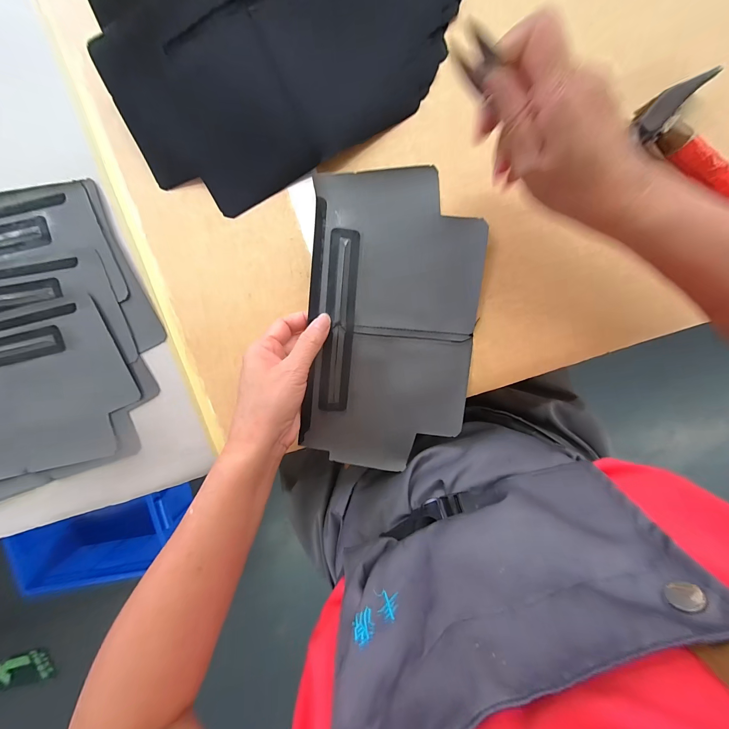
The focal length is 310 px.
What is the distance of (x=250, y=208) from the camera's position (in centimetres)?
30.8

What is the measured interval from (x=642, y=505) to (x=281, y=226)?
14.74 inches

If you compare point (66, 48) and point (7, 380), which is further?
point (7, 380)

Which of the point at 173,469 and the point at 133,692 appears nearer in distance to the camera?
the point at 133,692

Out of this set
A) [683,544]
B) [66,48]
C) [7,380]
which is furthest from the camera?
[7,380]

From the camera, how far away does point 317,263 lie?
29.9cm

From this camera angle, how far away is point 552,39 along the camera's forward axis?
0.573ft

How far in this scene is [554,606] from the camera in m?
0.16

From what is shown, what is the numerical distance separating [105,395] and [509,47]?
1.477 ft

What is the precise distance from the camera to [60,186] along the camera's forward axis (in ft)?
1.00

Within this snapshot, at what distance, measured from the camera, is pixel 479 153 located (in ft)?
0.95

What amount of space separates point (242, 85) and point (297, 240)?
135 mm

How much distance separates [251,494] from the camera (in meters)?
0.25

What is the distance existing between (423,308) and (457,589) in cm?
23.0

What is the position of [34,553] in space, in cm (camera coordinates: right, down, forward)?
(-107.2, 61.2, 101.0)

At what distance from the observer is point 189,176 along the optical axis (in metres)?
0.30

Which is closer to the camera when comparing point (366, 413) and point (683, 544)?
point (683, 544)

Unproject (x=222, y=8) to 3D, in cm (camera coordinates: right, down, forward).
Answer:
(-11.9, -29.8, 26.1)

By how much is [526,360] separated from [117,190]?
1.446 feet

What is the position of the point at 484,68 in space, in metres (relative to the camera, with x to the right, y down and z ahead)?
(0.078, -0.191, 0.201)

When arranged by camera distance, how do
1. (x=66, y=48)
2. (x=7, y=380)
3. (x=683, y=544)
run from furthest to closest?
1. (x=7, y=380)
2. (x=66, y=48)
3. (x=683, y=544)

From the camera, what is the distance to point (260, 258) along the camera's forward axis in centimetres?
31.5

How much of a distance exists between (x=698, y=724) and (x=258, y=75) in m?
0.48
